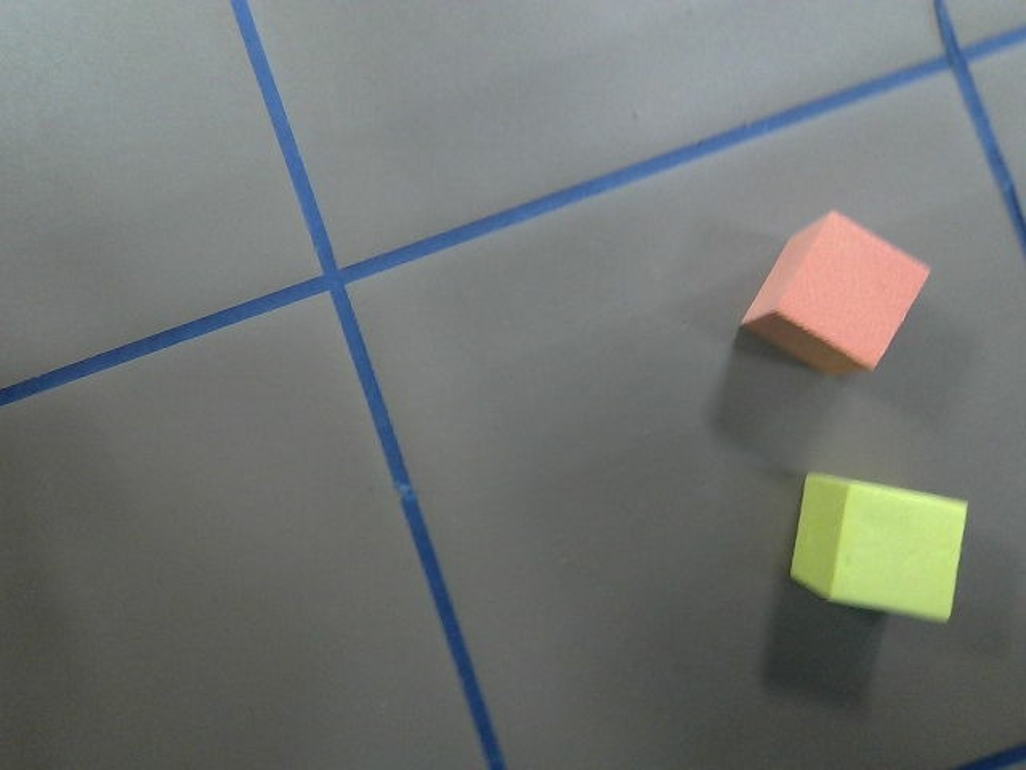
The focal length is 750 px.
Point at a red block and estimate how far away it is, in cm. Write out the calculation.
Pixel: (839, 292)
Endpoints: (800, 360), (873, 233)
Size in the image = sqrt((873 - 800)^2 + (360 - 233)^2) = 146 px
Physical size: about 8.0 cm
Depth = focal length * physical size / size in the image = 750 * 8.0 / 146 = 41.1 cm
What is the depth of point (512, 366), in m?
0.445
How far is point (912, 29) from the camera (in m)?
0.451
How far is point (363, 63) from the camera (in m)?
0.454
